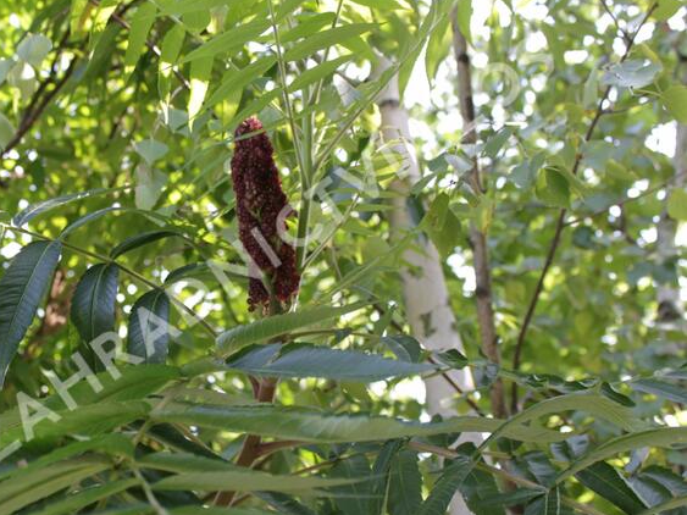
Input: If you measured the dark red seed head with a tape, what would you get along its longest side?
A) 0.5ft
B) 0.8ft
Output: A)
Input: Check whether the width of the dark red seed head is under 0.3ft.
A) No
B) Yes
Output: B)
